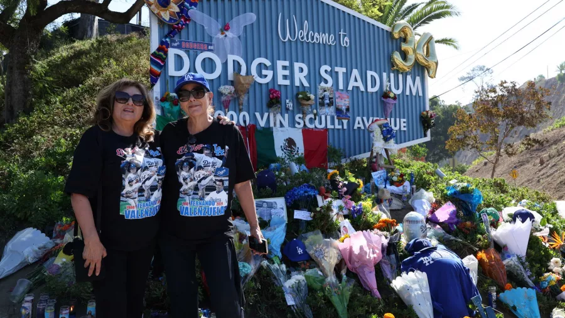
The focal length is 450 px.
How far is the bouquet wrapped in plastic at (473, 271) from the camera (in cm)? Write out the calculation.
Edges: (463, 258), (476, 284)
Physical span: about 31.3 cm
Apparent span = sqrt((476 - 463)^2 + (284 - 258)^2) = 29 px
Depth = focal length * physical span / apparent span = 450 * 31.3 / 29 = 485.7 cm
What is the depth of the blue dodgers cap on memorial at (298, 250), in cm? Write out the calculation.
Edges: (293, 238), (303, 261)
Physical span: about 25.9 cm
Apparent span = sqrt((303 - 293)^2 + (261 - 238)^2) = 25 px
Depth = focal length * physical span / apparent span = 450 * 25.9 / 25 = 466.2 cm
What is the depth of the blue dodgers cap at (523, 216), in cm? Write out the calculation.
Edges: (512, 217), (535, 217)
Physical span: about 30.5 cm
Apparent span = 535 - 512 = 23 px
Depth = focal length * physical span / apparent span = 450 * 30.5 / 23 = 596.7 cm
